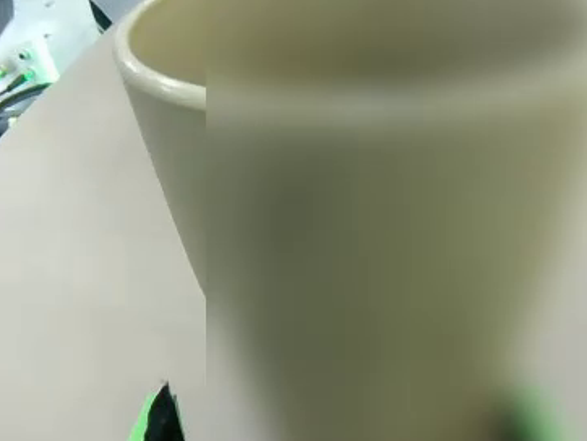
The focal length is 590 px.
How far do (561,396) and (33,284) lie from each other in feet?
0.832

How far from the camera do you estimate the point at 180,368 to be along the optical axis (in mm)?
235

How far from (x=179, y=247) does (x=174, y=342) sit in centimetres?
6.3

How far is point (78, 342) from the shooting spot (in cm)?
25.1

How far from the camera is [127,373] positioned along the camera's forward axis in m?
0.236

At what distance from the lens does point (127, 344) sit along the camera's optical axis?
0.815 ft

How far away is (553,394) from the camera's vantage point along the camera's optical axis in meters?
0.202

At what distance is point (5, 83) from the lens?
2.511 ft

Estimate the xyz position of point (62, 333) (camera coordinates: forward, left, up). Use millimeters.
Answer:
(257, 108, -52)

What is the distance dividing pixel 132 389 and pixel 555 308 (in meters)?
0.182

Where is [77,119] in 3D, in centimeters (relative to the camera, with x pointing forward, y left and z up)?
(42.7, 16.6, 7.7)

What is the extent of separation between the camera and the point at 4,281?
29.0 centimetres

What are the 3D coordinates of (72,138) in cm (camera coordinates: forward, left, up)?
(40.2, 15.9, 5.9)

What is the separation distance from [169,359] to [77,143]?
0.712 feet

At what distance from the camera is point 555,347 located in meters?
0.219

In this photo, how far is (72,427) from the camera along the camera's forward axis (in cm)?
21.6
